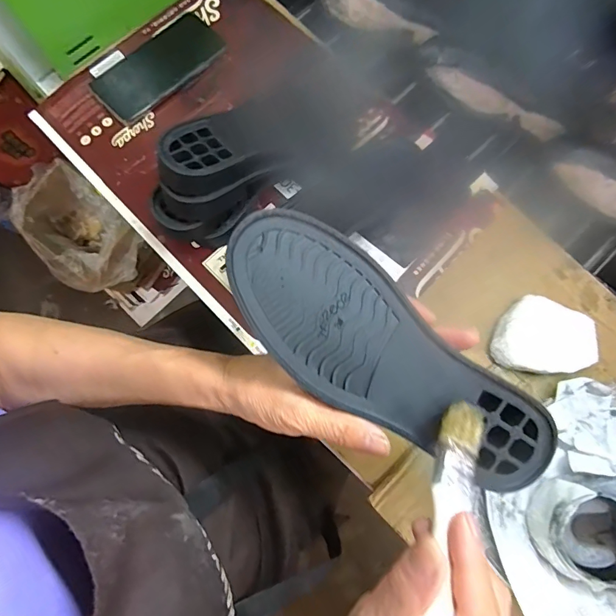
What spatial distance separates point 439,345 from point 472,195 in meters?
0.288

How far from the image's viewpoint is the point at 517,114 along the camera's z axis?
0.522 meters

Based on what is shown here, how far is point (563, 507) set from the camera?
0.344 meters

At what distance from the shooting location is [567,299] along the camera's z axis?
0.443 meters

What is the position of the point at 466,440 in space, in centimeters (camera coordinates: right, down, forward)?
(8.7, 7.3, 23.2)

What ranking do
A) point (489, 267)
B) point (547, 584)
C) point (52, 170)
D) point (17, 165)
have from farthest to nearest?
point (17, 165) > point (52, 170) > point (489, 267) > point (547, 584)

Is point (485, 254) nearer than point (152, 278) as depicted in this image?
Yes

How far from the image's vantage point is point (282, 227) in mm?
241

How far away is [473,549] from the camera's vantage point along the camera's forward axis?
194mm

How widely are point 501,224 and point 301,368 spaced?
33.6cm

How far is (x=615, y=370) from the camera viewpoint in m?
0.418

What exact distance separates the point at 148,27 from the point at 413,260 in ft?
1.475

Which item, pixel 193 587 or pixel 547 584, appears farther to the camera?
pixel 547 584

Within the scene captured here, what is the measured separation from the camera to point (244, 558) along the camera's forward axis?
14.26 inches

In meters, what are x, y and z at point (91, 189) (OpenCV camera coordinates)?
(-0.534, -0.293, 1.034)

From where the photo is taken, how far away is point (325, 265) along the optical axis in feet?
0.827

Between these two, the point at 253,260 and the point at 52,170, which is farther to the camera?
the point at 52,170

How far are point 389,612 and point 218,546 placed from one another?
197mm

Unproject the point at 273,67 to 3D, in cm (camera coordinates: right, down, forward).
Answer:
(-4.5, -31.2, 54.6)

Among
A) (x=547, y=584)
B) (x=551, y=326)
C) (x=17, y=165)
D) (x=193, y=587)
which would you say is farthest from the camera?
(x=17, y=165)

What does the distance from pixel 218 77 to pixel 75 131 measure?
0.186m

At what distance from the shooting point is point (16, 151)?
1142 millimetres

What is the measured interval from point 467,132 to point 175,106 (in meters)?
0.376
